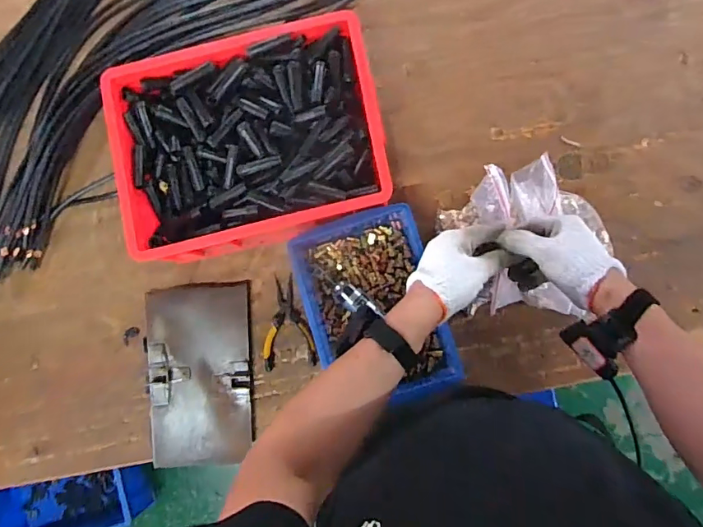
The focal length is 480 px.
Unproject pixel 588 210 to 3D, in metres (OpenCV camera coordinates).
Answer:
(0.363, -0.082, 0.731)

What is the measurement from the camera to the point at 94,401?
85.8cm

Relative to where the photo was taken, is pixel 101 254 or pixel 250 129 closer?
pixel 250 129

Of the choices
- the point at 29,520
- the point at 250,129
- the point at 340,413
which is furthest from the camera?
the point at 29,520

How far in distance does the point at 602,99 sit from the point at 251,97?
617mm

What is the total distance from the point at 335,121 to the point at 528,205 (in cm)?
30.6

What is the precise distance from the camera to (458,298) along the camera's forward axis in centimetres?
54.2

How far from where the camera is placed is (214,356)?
32.60 inches

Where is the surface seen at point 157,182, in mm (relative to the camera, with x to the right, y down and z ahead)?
(-315, -131, 770)

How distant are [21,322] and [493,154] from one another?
2.995 ft

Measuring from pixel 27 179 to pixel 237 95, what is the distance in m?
0.454

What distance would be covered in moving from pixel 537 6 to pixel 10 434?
48.33 inches

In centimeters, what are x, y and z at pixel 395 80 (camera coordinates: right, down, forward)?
(8.1, -33.6, 87.1)

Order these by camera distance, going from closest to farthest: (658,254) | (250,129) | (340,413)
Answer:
1. (340,413)
2. (250,129)
3. (658,254)

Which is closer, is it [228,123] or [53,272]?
[228,123]

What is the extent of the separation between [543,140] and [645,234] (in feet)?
0.778

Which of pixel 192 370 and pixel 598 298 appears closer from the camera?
pixel 598 298

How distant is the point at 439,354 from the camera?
31.52 inches

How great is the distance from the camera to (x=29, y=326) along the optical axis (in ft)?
2.824

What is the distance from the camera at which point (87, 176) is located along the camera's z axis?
2.921 ft

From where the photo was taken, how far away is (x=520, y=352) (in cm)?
81.3

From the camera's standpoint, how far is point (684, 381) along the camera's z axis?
44.8 centimetres

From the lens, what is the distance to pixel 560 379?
0.824 metres
